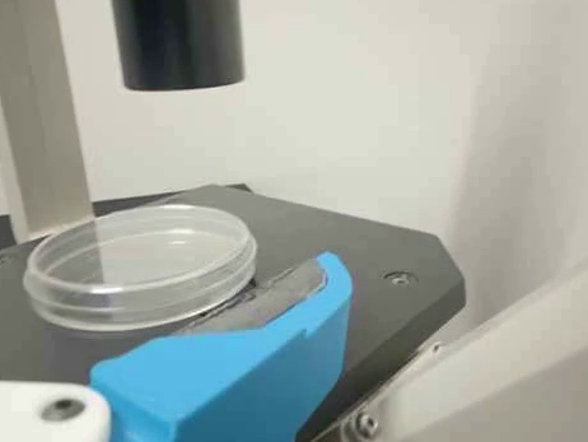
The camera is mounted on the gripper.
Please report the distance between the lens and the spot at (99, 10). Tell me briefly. Close to 78.1 cm.
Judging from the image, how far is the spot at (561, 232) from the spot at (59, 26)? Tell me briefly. The distance is about 38.2 cm.
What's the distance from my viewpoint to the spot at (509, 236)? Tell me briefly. 47.1 cm.
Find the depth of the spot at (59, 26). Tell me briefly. Maybe 29.0 cm.
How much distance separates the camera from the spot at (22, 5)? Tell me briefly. The spot at (22, 5) sits about 27.5 cm away.
